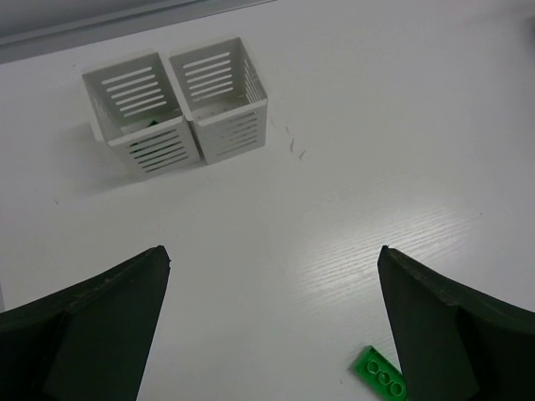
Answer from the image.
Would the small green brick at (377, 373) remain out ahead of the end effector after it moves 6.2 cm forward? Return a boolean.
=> False
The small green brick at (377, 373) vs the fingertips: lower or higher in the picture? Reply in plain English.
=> In the picture, the small green brick at (377, 373) appears lower than the fingertips.
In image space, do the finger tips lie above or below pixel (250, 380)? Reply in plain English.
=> In the shot, the finger tips are above pixel (250, 380).
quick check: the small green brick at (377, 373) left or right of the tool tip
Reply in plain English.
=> Confirmed: right.
